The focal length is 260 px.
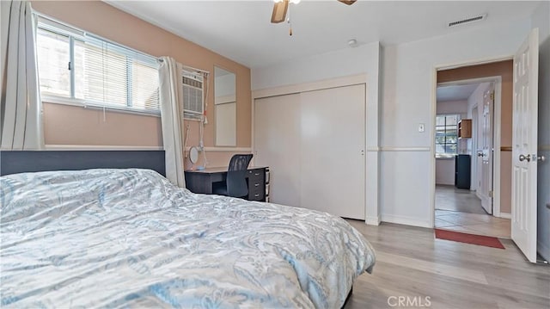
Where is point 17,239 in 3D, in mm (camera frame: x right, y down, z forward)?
(-1135, 375, 1152)

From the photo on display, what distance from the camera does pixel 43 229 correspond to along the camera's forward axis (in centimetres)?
132

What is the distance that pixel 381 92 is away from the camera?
3.58 meters

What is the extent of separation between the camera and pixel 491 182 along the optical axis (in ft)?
13.5

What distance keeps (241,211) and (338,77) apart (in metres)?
2.77

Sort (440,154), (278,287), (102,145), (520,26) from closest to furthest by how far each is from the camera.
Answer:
1. (278,287)
2. (102,145)
3. (520,26)
4. (440,154)

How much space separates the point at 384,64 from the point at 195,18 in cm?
249

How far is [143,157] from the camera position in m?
2.66

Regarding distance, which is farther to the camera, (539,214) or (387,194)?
(387,194)

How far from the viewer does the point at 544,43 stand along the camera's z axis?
8.00ft

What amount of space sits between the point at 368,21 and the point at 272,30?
1062mm

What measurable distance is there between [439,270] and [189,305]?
7.10 feet

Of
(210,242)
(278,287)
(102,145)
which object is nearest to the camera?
(278,287)

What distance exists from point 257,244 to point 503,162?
4346 mm

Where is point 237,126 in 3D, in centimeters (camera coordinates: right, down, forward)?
(-60, -44, 421)

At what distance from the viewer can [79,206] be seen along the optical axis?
5.36 feet

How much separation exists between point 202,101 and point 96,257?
2.83m

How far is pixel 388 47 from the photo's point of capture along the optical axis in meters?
3.54

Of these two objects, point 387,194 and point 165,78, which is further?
point 387,194

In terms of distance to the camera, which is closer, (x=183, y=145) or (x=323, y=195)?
(x=183, y=145)

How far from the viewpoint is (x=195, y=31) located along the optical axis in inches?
122

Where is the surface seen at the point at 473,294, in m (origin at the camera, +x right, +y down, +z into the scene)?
(1.32, 0.93, 1.74)

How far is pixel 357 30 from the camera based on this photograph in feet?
10.1
